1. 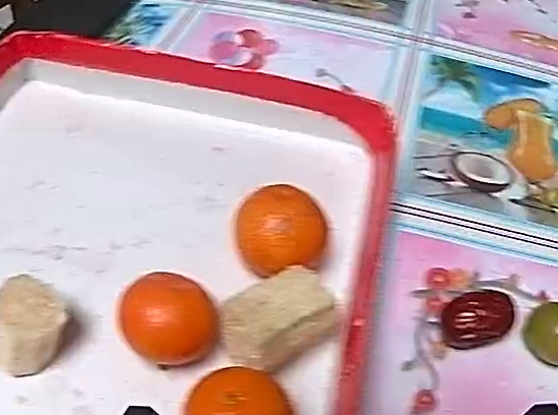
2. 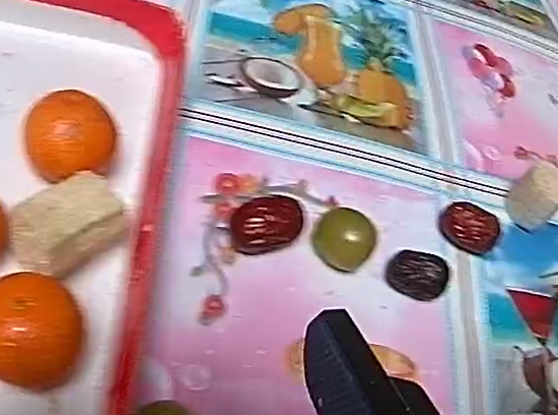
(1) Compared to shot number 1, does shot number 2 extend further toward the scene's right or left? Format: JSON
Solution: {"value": "right"}
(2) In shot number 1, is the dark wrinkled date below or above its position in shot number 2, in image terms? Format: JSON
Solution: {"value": "below"}
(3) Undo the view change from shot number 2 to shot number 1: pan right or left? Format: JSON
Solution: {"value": "right"}
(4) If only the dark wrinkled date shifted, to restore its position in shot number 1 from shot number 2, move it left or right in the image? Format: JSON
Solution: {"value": "right"}
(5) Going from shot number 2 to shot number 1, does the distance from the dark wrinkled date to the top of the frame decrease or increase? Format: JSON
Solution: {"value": "increase"}
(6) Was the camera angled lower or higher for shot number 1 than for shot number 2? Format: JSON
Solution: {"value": "higher"}
